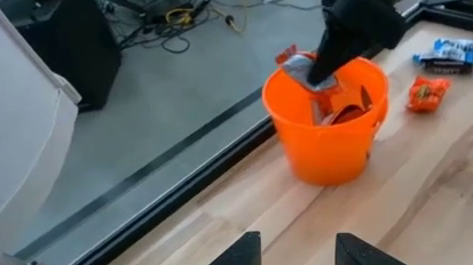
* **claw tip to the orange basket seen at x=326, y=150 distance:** 32cm
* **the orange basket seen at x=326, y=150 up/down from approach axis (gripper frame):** 5cm down
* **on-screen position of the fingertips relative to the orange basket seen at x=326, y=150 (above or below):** below
